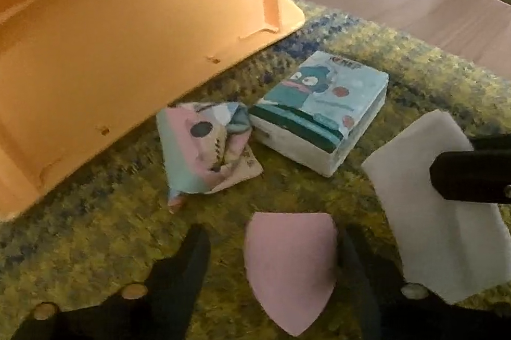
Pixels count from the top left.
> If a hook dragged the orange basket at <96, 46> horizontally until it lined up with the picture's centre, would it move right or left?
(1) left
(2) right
2
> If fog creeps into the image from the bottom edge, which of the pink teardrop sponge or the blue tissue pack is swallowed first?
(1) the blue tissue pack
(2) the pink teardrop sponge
2
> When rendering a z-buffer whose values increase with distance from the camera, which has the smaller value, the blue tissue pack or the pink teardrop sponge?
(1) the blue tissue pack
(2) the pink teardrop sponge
2
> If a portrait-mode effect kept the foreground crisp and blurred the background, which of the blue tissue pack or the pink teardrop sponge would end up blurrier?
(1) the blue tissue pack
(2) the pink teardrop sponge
1
